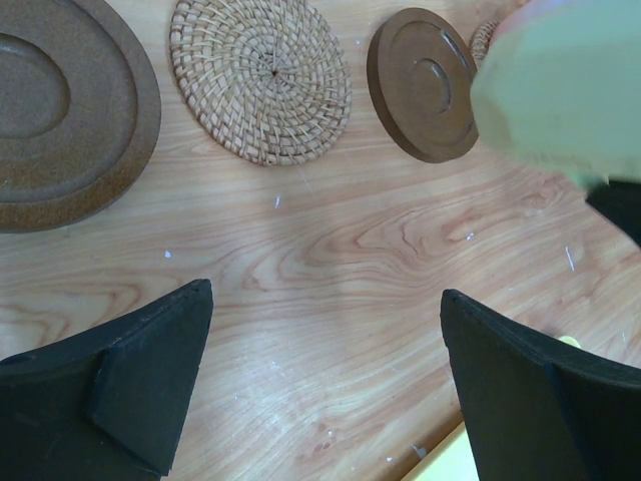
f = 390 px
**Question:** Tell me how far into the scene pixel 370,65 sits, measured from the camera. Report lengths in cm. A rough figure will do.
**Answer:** 26cm

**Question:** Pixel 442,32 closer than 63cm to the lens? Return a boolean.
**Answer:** True

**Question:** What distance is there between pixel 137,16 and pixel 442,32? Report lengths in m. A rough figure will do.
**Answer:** 0.21m

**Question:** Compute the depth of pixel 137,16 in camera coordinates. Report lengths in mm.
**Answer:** 182mm

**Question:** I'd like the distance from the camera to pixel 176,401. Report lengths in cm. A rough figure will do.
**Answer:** 12cm

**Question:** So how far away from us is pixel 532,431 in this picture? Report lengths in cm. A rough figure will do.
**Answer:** 8cm

